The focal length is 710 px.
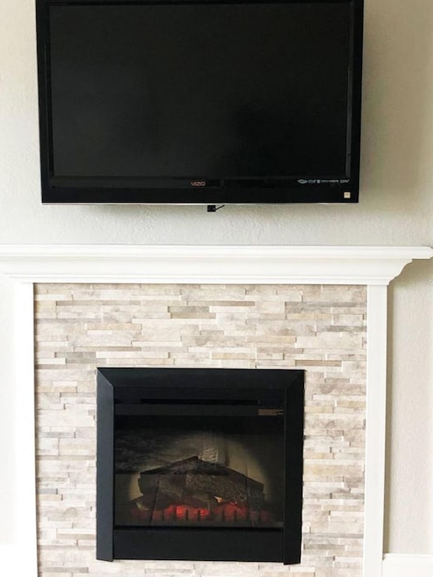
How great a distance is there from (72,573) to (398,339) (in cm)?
131

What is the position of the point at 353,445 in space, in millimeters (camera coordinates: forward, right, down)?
(2290, 439, 504)

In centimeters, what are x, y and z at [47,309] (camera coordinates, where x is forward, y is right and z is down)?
(228, -55, 7)

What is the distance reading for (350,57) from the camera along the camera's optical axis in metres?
2.05

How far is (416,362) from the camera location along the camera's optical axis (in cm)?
229

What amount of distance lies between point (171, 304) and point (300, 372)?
0.47 m

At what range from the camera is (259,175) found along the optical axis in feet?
6.89

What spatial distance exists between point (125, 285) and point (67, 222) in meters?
0.28

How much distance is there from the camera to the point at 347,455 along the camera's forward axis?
7.52ft

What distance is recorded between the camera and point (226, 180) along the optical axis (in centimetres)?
210

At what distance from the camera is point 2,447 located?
2.34 metres

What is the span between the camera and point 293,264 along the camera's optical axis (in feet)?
7.25

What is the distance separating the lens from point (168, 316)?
2.27m

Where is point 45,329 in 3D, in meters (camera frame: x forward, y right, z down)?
(2.29, -0.56, 0.13)

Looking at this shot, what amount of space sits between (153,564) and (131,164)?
130 cm

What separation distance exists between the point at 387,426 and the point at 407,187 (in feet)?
2.51

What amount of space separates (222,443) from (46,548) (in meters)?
0.68

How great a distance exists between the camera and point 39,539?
2329 mm
